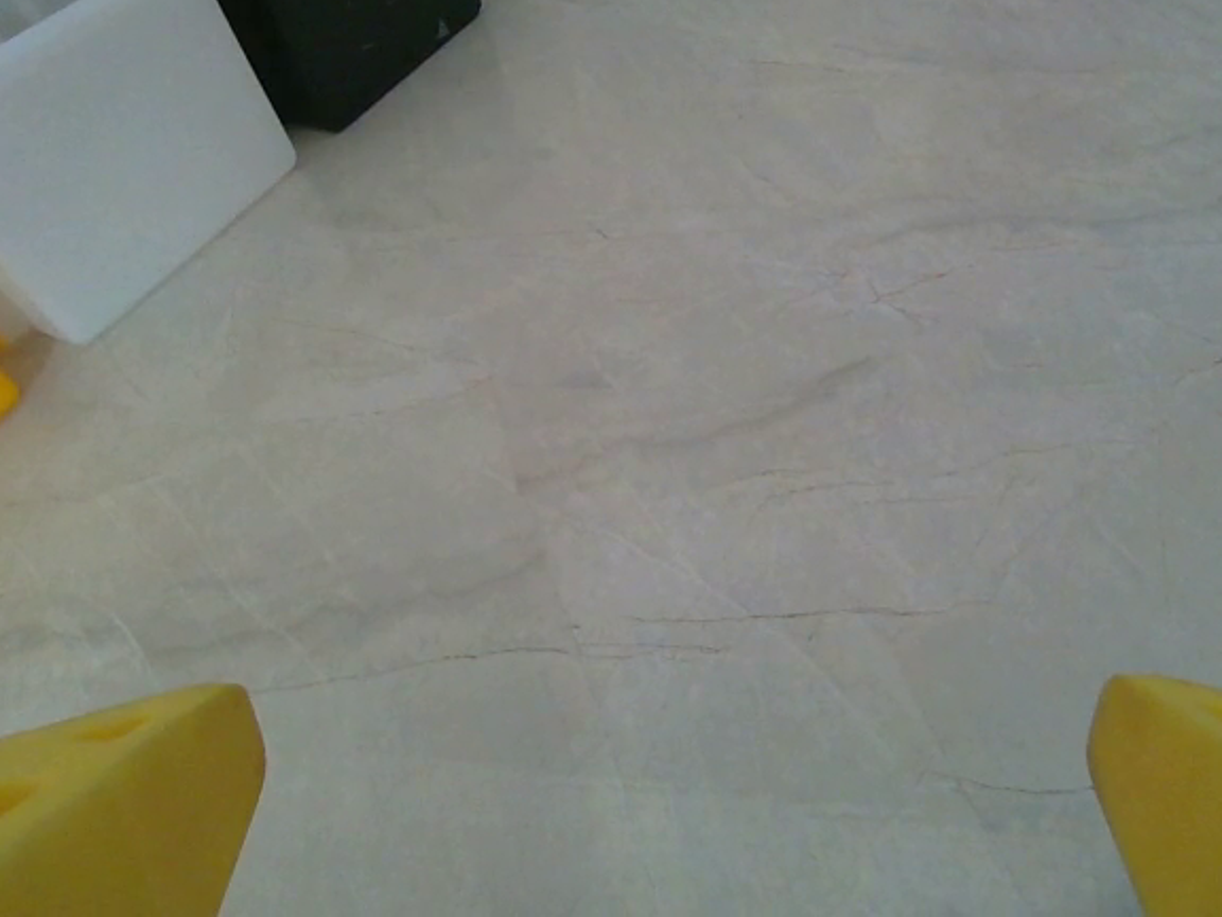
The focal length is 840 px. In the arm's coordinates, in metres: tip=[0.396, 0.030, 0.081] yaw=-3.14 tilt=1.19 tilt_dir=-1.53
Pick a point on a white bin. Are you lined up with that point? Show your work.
White bin: pixel (141, 136)
Spot straight below the gripper: (714, 874)
Error right in the image ≈ -0.162 m
Error up in the image ≈ 0.191 m
Image right, in the arm's axes = (cos(yaw), sin(yaw)) = (cos(-3.14), sin(-3.14)) = (-1.000, -0.002)
Image up, in the arm's axes = (-sin(yaw), cos(yaw)) = (0.002, -1.000)
Move = error right × image right + error up × image up = -0.162 × (-1.000, -0.002) + 0.191 × (0.002, -1.000) = (0.162, -0.191) m
Goal = tip + move = (0.396, 0.030) + (0.162, -0.191) = (0.558, -0.161) m
Length of the move = √(0.162² + (-0.191)²) = 0.250 m
Lined up (within 0.02 m)? 0.250 ≥ 0.02, so no
